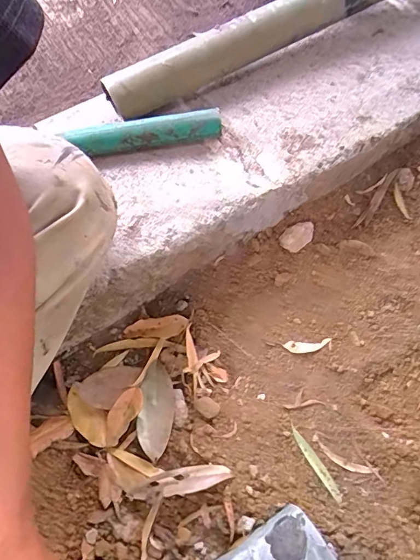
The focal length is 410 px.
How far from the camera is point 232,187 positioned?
0.483 metres

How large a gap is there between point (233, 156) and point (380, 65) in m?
0.276

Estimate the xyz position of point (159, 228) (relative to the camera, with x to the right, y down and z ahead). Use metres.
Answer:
(-0.056, -0.057, 0.457)

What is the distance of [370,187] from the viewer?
57.3 centimetres

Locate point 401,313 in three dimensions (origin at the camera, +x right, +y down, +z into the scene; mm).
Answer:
(246, 43, 532)

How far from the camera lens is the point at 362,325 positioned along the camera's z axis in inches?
20.48

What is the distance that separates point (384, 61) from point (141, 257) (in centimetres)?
46.1

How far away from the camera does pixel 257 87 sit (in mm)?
555

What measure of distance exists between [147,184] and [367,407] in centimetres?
37.0

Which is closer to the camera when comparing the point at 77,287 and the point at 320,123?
the point at 77,287

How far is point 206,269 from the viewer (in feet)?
1.769

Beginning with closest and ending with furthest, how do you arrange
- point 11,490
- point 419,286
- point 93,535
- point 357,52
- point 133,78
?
point 11,490, point 93,535, point 133,78, point 419,286, point 357,52

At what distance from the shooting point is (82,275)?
35.0 cm

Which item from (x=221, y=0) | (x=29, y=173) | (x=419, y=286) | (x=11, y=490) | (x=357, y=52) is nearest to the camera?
(x=11, y=490)

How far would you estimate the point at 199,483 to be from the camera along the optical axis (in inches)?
17.05

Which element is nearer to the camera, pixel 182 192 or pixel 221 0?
pixel 182 192

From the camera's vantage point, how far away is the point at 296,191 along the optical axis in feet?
1.629

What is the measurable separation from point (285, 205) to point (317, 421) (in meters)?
0.261

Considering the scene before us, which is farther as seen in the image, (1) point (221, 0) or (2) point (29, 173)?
(1) point (221, 0)

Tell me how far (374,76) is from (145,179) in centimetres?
36.0

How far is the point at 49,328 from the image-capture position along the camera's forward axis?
361 millimetres

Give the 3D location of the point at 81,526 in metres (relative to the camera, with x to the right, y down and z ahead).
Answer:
(-0.136, 0.263, 0.440)

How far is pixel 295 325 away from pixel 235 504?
21.7 centimetres
